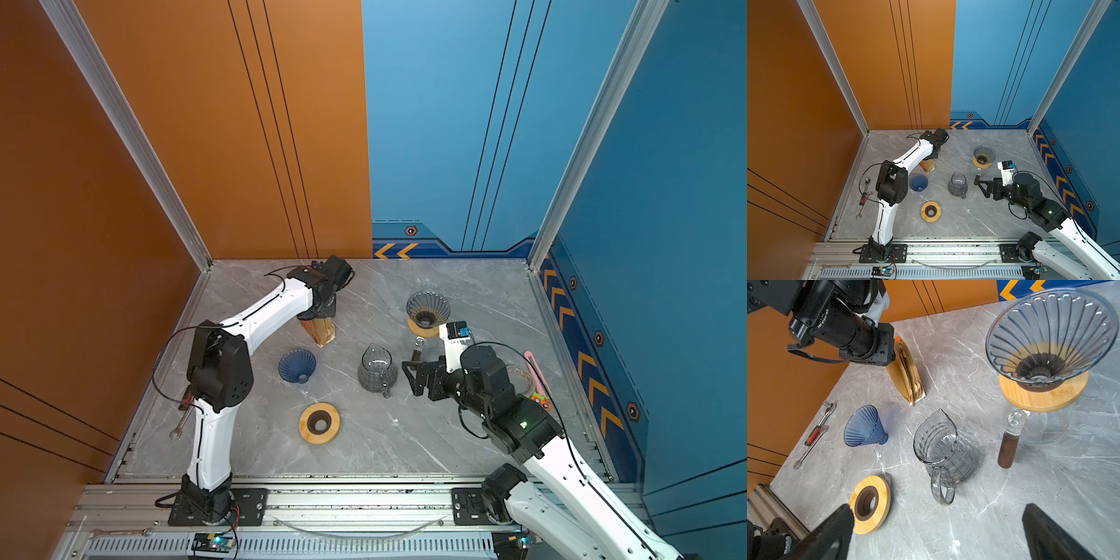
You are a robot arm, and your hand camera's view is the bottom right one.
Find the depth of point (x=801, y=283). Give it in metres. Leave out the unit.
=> 0.186
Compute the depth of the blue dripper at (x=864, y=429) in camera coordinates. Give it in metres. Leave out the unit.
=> 0.436
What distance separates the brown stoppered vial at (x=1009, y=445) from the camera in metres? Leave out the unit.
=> 0.238
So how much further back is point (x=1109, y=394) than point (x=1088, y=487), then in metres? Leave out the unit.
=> 0.036
